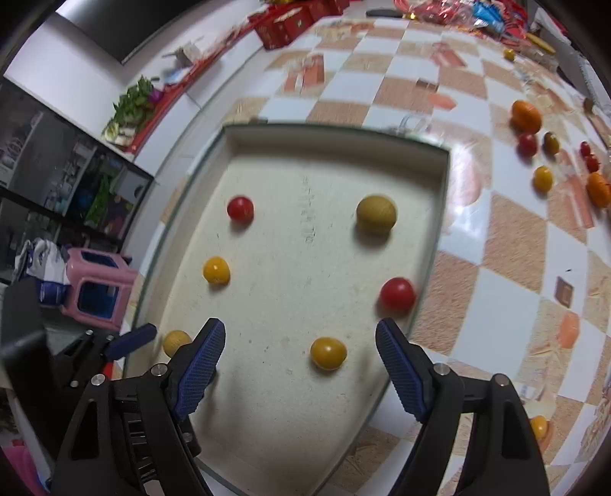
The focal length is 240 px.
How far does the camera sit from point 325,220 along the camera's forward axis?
0.557ft

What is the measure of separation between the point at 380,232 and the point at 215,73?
1713 mm

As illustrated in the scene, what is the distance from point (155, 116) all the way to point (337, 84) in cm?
137.3

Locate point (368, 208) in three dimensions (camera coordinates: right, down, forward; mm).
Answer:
(44, -33, 142)

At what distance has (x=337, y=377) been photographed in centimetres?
14.0

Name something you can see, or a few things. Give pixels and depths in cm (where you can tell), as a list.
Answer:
- red tomato (397,293): 12.7 cm
- white foam tray (438,213)
- yellow tomato (328,353): 13.4 cm
- tan longan (376,213): 13.9 cm

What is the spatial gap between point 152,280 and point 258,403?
0.492 feet

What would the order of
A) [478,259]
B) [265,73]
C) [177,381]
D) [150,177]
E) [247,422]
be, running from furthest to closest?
[150,177] > [265,73] > [247,422] > [478,259] > [177,381]

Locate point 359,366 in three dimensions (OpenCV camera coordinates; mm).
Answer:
(39, 68, 138)

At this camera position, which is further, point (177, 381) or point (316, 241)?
point (316, 241)

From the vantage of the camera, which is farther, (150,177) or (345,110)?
(150,177)

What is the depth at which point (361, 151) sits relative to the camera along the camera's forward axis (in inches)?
6.35

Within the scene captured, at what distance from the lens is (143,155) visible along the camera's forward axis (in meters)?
1.055

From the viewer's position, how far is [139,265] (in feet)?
3.669

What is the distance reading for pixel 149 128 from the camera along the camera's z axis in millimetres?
1001

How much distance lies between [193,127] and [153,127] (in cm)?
29.6

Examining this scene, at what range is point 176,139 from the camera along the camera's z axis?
3.929 feet

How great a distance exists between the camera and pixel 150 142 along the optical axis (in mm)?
1051
